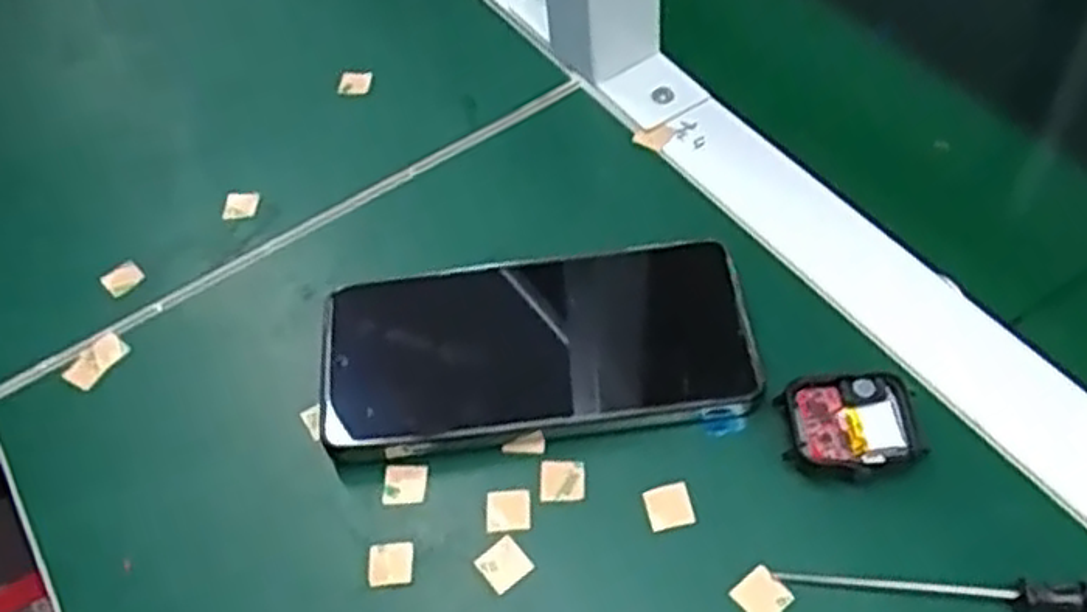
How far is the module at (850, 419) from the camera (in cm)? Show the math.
Edge pixels: (783, 453), (926, 452)
Actual size across the line of sight ≈ 5.0 cm
Apparent size = sqrt((926 - 783)^2 + (453 - 452)^2) = 143 px
Focal length ≈ 970 px
Depth = focal length * actual size / apparent size = 970 * 5.0 / 143 = 33.9 cm
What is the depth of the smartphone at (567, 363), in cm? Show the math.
Edge pixels: (321, 377), (749, 324)
Actual size across the line of sight ≈ 16.7 cm
Apparent size = sqrt((749 - 321)^2 + (377 - 324)^2) = 431 px
Depth = focal length * actual size / apparent size = 970 * 16.7 / 431 = 37.6 cm
